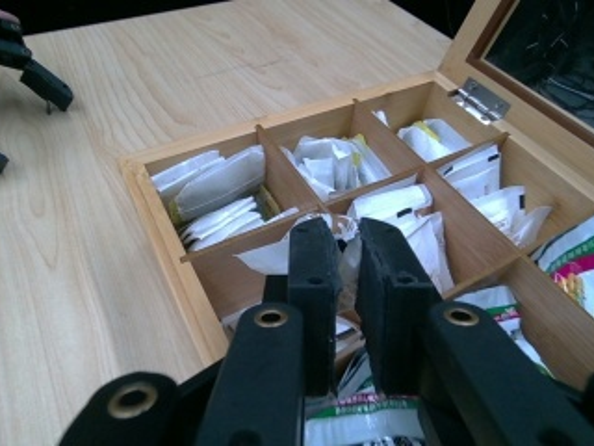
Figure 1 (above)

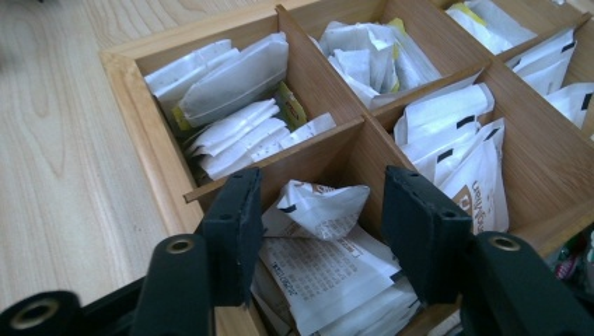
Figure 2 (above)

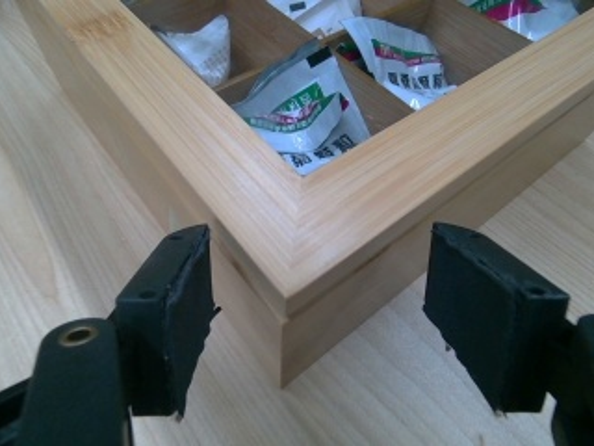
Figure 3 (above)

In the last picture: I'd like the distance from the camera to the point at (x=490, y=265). 8.0 centimeters.
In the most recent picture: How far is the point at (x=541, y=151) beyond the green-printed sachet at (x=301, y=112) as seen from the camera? 2.8 centimeters.
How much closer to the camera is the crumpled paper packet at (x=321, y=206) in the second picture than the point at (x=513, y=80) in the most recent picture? 2.6 centimeters.
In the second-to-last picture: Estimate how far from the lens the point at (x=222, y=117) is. 14.9 centimeters.
